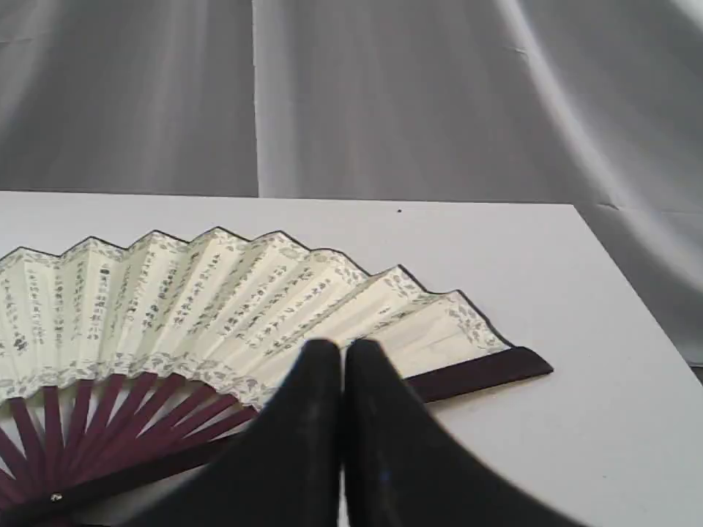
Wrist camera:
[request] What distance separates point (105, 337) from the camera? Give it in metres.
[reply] 0.468 metres.
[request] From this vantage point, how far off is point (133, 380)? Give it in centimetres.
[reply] 42.3 centimetres.
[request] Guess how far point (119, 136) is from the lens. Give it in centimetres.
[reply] 125.5 centimetres.
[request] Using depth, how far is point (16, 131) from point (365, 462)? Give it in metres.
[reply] 1.368 metres.
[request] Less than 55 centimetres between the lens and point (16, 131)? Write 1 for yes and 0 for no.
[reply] 0
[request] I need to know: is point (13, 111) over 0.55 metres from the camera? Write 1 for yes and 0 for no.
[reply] 1
